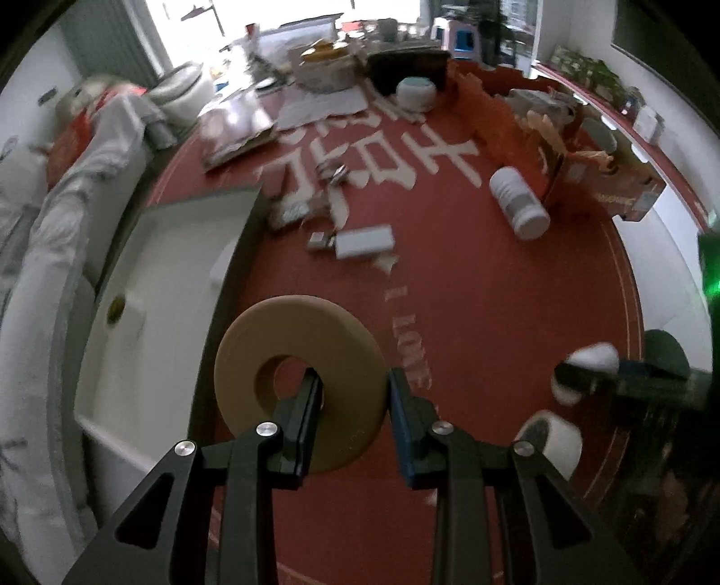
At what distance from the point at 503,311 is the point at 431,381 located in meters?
0.09

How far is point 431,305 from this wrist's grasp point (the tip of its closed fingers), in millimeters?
110

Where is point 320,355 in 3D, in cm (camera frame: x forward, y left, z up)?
(11.1, 1.3, -1.9)

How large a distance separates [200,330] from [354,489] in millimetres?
187

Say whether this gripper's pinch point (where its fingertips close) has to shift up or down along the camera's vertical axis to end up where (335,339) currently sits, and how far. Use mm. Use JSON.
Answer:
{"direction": "up", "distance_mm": 22}

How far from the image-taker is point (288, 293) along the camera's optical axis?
9.19 inches

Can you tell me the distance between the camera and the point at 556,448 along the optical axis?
0.379 ft

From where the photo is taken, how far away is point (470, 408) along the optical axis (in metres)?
0.18

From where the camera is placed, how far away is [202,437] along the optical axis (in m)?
0.17

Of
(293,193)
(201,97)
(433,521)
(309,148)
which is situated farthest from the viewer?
(201,97)

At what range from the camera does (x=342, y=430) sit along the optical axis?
107mm

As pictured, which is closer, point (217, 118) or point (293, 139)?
point (293, 139)

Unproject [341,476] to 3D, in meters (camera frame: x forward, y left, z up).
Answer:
(0.168, 0.008, -0.118)

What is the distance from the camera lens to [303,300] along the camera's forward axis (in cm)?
11.3

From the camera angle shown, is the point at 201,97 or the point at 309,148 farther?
the point at 201,97

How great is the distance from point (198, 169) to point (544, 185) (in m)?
0.47

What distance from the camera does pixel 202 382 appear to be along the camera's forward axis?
0.579ft

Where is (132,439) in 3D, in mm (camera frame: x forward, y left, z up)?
(186, 220, -132)

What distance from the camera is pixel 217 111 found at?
0.43 m

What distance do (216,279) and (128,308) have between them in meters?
0.11

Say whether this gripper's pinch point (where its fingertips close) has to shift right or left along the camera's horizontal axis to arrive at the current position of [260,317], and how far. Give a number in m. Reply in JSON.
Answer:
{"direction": "left", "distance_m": 0.040}

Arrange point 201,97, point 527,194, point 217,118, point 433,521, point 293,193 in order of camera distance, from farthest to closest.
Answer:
point 201,97 > point 217,118 > point 293,193 > point 527,194 > point 433,521

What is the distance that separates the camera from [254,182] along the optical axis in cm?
31.1

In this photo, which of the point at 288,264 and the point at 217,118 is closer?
the point at 288,264

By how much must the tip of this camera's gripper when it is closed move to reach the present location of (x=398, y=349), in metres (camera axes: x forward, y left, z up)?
(0.071, -0.034, 0.004)

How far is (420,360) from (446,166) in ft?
0.76
